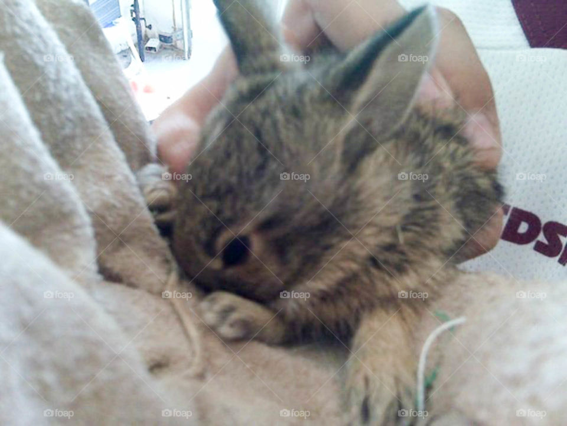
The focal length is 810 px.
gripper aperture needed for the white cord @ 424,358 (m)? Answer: It's about 0.002 metres across.
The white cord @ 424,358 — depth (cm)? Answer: Around 25.0 centimetres.
